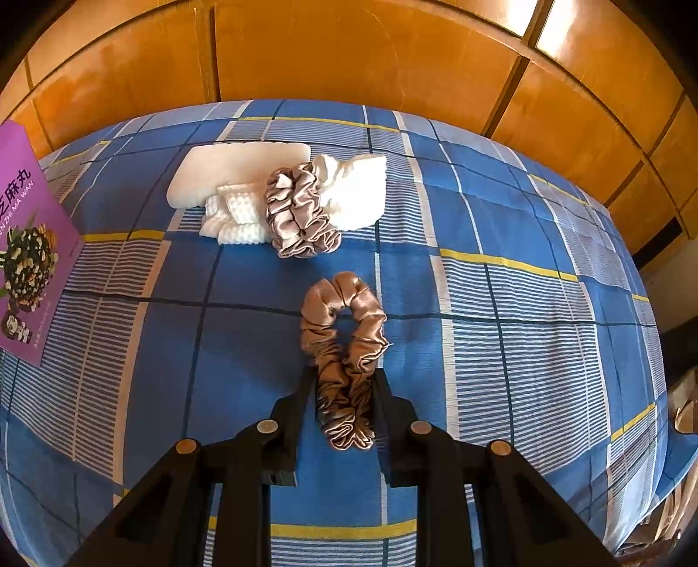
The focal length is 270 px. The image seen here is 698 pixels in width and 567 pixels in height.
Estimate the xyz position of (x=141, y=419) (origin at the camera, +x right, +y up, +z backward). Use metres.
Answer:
(-0.102, -0.058, -0.098)

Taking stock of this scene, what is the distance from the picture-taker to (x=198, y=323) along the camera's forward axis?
4.96 inches

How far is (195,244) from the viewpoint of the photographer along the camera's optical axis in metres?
0.146

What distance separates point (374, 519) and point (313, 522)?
0.028 metres

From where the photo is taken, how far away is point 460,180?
0.209 metres

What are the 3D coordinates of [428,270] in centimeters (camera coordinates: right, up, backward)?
(5.3, 2.1, -15.9)

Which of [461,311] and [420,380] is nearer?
[420,380]

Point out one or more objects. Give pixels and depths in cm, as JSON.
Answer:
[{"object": "blue plaid sheet", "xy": [502, 305], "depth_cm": 15.7}]

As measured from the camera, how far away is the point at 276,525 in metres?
0.087

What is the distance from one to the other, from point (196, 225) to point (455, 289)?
171mm

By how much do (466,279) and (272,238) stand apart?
0.402 feet

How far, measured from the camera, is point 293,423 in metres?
0.078

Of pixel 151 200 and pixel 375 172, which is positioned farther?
pixel 151 200

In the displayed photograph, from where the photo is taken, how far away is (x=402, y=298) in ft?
0.486

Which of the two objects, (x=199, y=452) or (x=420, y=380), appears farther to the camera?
(x=420, y=380)

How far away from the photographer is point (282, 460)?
0.212ft

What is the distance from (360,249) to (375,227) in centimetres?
2.2

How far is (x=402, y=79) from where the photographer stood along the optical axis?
23.9 centimetres
